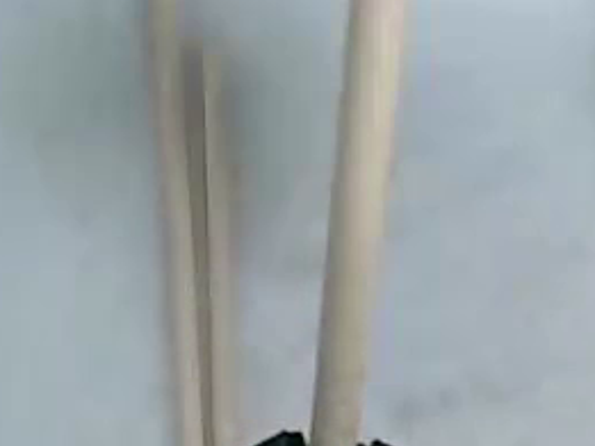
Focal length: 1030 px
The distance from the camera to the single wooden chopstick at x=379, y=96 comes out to 13 centimetres.
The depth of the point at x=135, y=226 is 24 centimetres.
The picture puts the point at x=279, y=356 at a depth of 24 centimetres.
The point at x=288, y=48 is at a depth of 25 centimetres.
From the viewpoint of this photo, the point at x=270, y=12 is 25 centimetres away.
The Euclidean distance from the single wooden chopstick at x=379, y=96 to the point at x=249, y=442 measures 12 centimetres.
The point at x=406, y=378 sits 24 centimetres from the camera.
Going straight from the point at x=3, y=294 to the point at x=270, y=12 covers 9 centimetres.
